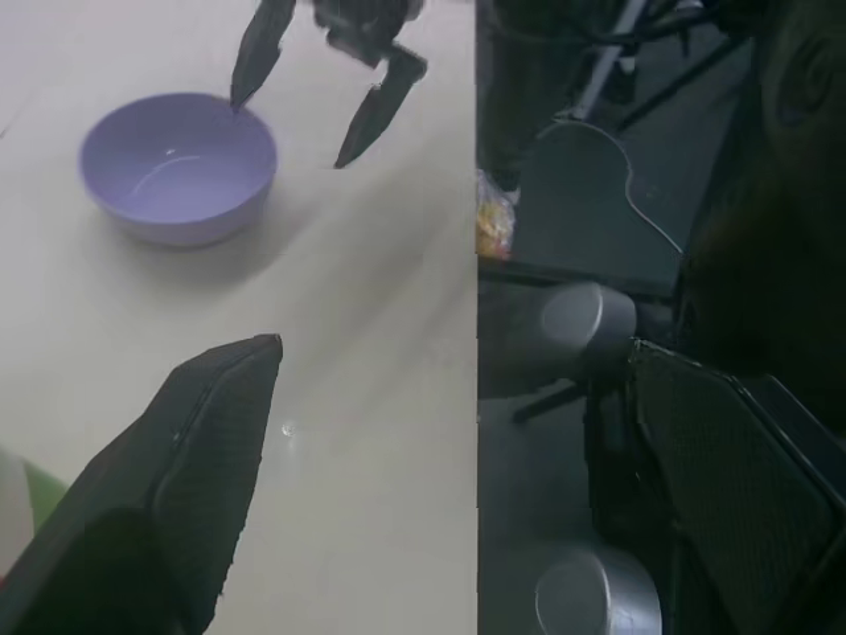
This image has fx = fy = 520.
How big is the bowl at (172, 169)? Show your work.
Real size ≈ 12.5 cm
Endpoints: (81, 169), (275, 169)
Apparent size = 275 - 81 = 194 px
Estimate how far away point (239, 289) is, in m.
0.358
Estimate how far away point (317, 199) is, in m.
0.407
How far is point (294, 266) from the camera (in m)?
0.373
